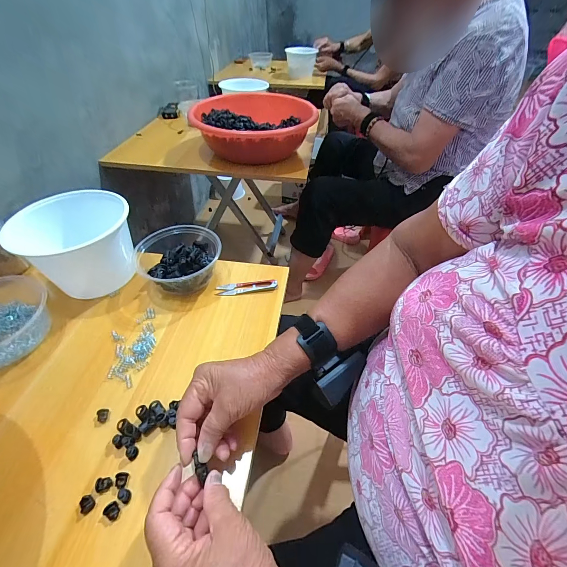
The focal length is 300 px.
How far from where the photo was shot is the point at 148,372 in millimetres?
395

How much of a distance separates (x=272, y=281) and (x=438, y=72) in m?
0.642

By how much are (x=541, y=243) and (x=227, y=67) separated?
71.86 inches

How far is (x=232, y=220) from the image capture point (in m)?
1.447

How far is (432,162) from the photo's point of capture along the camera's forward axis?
30.57 inches

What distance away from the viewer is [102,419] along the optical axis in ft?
1.146

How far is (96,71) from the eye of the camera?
2.599 ft

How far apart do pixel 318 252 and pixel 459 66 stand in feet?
1.816

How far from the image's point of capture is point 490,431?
0.177 meters

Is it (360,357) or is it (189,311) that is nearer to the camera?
(360,357)

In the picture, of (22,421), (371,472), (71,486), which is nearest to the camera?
(371,472)

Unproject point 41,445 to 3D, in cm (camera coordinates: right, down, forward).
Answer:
(-26.9, 18.1, 33.2)

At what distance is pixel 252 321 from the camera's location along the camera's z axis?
1.504 ft

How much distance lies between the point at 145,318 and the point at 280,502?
0.554 metres

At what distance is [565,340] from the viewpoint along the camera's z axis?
148 millimetres

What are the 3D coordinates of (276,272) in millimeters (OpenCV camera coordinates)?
(-12, -19, 521)

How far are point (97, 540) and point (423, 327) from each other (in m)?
0.352

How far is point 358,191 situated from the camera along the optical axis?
847 millimetres

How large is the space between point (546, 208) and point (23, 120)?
32.75 inches

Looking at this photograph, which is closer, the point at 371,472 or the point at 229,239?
the point at 371,472

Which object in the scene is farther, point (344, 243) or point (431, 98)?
point (344, 243)

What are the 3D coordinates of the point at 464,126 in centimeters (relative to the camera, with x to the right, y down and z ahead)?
(43.1, -37.2, 70.9)

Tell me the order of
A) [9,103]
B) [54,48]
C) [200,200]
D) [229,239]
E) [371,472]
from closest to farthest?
[371,472] < [9,103] < [54,48] < [229,239] < [200,200]
